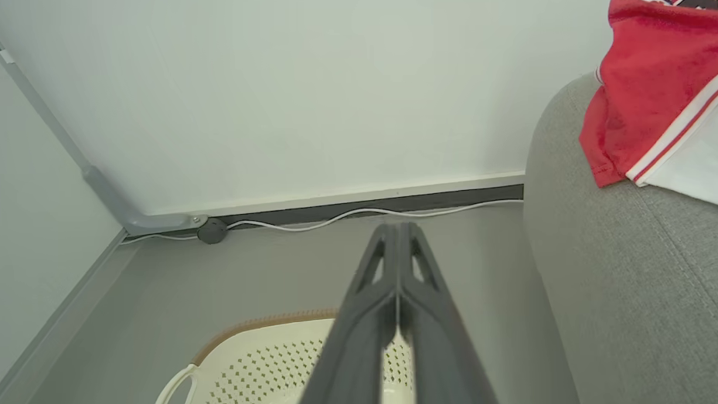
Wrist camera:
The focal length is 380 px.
Prompt: So how far away from us is the seat at [700, 329] in this picture?
Response: Its depth is about 19.2 centimeters.

Prompt: How big is the depth gap between the spot at [625, 220] and the spot at [710, 289]?
Response: Something like 7.0 centimeters.

Prompt: What's farther from the viewpoint: the spot at [293, 332] or the spot at [661, 331]?
Response: The spot at [293, 332] is farther.

Prompt: Between the spot at [525, 349] and the spot at [493, 71], which is nearer the lens?
Response: Going with the spot at [525, 349].

Prompt: Please report the distance between the lens and the spot at [111, 198].
Response: About 79.3 centimeters from the camera.

Prompt: Estimate the distance that separates the spot at [661, 331] and the seat at [700, 329].
Response: Looks like 2.5 centimeters.

